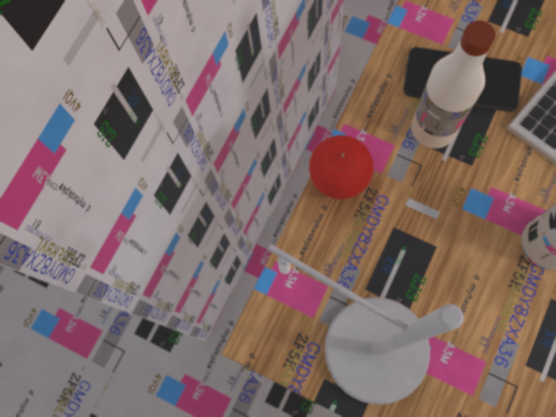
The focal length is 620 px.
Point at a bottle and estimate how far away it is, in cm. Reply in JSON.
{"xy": [453, 88], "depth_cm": 66.8}
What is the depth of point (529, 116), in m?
0.803
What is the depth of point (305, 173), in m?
1.665
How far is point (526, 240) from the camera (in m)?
0.752
